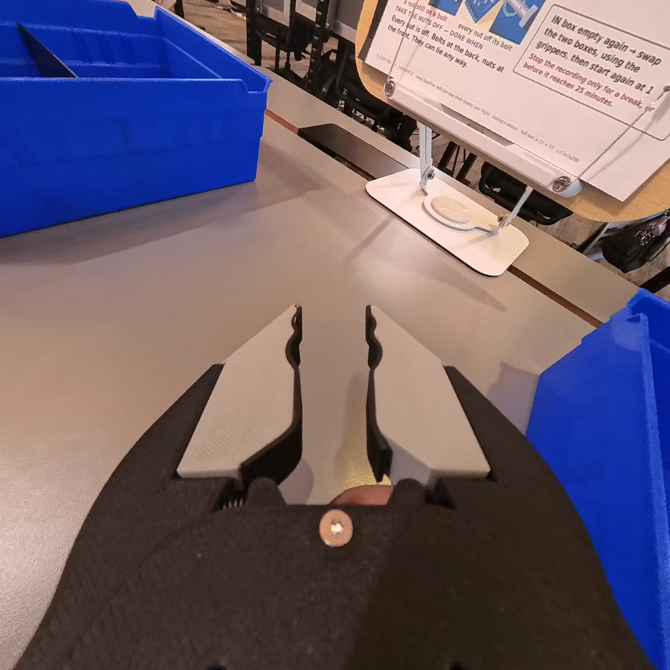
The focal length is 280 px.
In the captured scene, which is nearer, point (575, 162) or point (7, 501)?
point (7, 501)

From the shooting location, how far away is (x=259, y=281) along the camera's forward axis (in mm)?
260

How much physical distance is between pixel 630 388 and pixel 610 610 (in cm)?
15.6

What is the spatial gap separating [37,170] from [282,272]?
19.0 centimetres

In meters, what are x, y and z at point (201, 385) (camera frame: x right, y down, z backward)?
(-0.041, 0.015, -0.085)

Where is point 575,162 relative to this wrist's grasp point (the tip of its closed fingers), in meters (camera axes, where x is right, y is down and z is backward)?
(0.202, -0.130, -0.083)

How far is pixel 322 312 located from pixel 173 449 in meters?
0.196

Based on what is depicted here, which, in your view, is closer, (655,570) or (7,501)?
(655,570)

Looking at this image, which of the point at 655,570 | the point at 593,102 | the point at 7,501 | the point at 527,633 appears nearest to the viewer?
the point at 527,633

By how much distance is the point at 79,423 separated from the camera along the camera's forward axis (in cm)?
16.4

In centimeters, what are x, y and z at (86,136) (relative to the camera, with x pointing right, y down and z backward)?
(-18.5, -14.8, -20.9)

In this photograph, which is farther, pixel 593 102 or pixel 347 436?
pixel 593 102

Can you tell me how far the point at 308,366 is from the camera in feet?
0.721

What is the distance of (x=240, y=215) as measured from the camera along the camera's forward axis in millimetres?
308

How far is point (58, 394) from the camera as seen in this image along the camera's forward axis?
16.9 cm

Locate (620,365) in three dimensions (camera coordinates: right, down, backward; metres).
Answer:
(0.170, 0.018, -0.168)

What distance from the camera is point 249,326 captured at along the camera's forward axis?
22.8 cm

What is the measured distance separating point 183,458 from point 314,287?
220 mm

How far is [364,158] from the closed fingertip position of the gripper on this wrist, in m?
0.425

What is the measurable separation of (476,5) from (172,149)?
289mm

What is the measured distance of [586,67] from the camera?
21.5 cm

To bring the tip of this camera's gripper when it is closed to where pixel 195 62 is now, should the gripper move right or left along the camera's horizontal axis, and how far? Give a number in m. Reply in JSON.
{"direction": "left", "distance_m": 0.162}

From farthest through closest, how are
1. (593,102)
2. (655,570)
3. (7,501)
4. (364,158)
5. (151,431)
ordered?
1. (364,158)
2. (593,102)
3. (7,501)
4. (655,570)
5. (151,431)

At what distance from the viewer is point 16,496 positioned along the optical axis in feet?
0.458

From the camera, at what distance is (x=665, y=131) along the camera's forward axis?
0.204 m

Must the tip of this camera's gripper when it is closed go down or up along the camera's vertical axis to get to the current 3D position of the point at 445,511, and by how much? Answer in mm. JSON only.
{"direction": "down", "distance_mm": 47}

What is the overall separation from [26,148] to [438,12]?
0.349m
